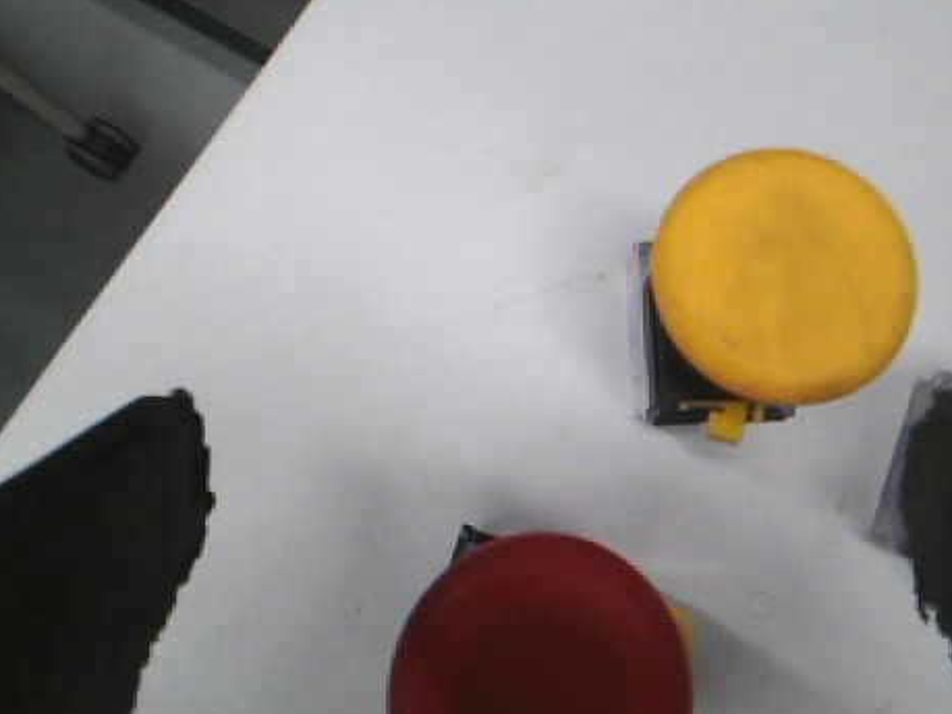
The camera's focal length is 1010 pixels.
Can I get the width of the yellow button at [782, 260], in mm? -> 38 mm.
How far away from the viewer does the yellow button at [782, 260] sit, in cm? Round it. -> 14 cm.
